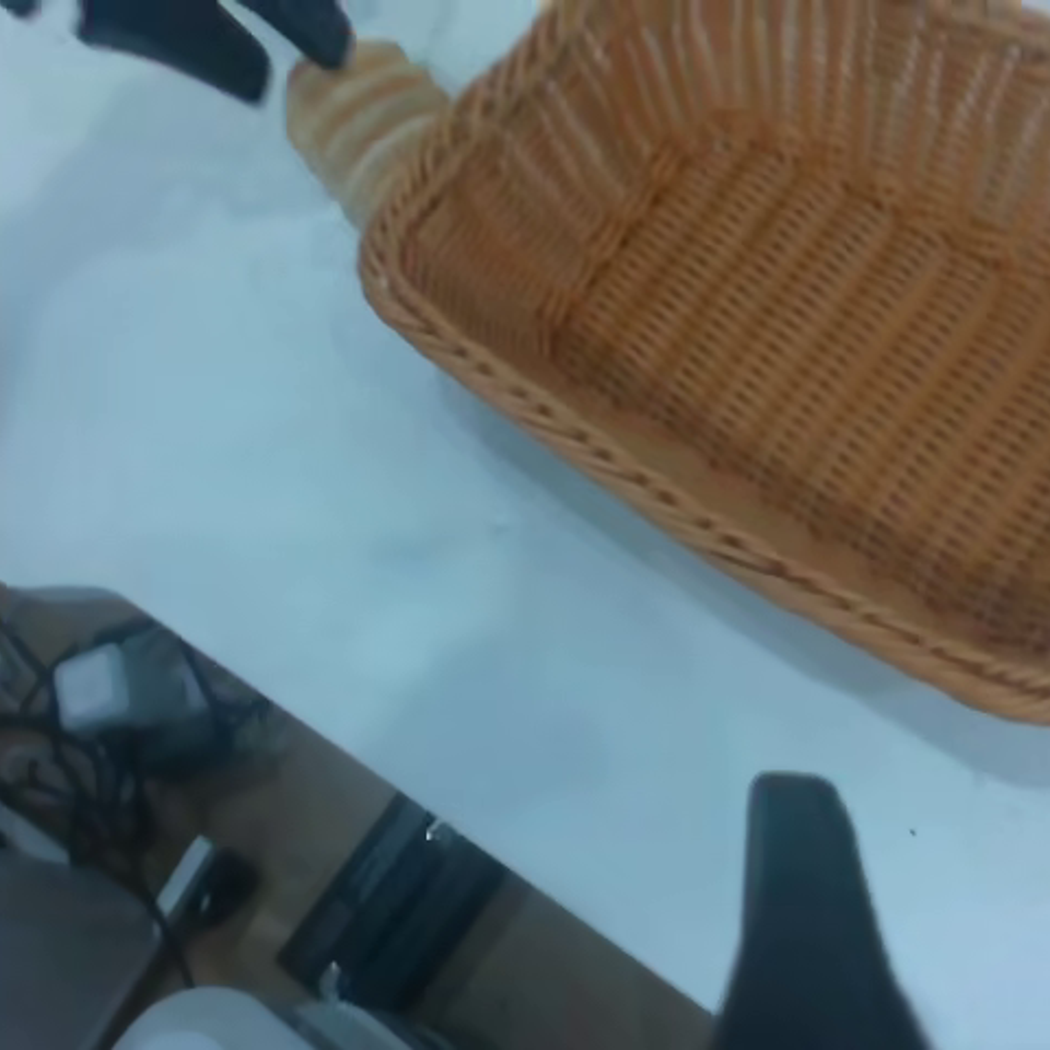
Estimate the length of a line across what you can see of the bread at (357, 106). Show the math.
True size ≈ 6.3 cm
Endpoints: (312, 172), (399, 48)
Apparent size = √((399 - 312)² + (172 - 48)²) = 151 px
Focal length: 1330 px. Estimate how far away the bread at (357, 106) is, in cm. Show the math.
Depth = focal length × true size / apparent size = 1330 × 6.3 / 151 = 55.5 cm
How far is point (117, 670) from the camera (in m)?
1.39
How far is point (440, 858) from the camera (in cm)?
134.2
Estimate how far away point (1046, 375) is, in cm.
46.5
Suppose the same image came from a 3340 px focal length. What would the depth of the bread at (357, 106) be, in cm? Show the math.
Depth = focal length × true size / apparent size = 3340 × 6.3 / 151 = 139.4 cm
